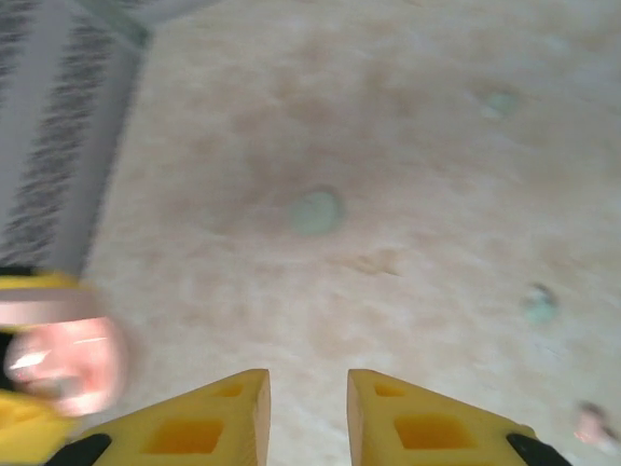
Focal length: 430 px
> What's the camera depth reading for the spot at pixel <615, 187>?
33.2 cm
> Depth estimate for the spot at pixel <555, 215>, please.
34.9 cm
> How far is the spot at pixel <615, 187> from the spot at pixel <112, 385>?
37.1 cm
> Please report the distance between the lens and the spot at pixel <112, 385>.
16.4 cm
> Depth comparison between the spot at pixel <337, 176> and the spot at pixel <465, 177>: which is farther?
the spot at pixel <337, 176>
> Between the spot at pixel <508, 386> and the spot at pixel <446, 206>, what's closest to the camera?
the spot at pixel <508, 386>
